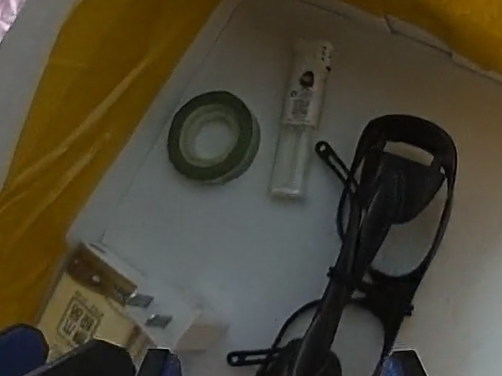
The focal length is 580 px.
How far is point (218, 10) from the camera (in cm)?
30.1
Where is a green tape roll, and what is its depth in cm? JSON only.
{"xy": [214, 137], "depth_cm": 29.1}
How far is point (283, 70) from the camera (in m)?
0.29
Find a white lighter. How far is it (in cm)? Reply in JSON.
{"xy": [305, 131], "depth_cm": 27.8}
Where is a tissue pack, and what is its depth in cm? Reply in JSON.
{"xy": [86, 308], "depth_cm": 27.6}
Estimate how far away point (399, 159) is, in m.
0.24
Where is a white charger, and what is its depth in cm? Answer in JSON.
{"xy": [179, 327], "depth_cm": 24.1}
